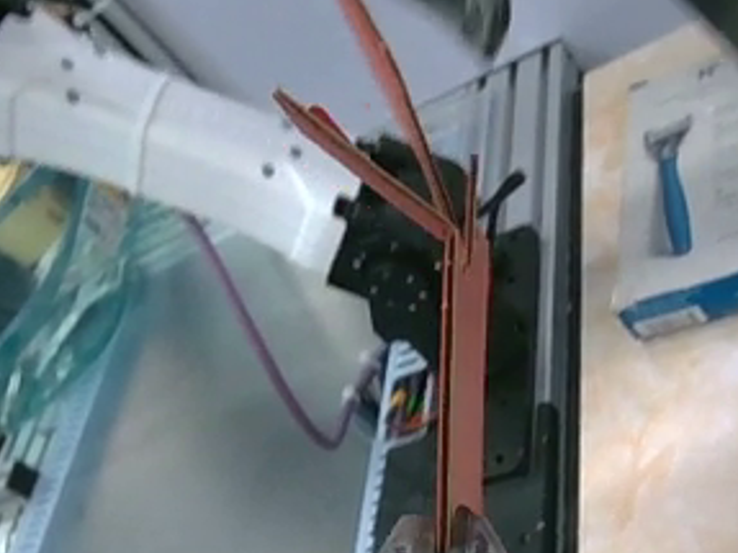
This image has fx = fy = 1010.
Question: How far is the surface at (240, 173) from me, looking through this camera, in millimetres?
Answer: Looks like 531 millimetres.

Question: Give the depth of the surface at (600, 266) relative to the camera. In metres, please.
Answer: 0.63 metres or so.

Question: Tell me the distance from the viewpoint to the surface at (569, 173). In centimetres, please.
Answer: I'd estimate 73 centimetres.

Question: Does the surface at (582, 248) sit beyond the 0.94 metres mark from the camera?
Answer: No.

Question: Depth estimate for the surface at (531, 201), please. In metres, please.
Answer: The depth is 0.71 metres.

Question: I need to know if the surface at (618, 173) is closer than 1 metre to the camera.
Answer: Yes.

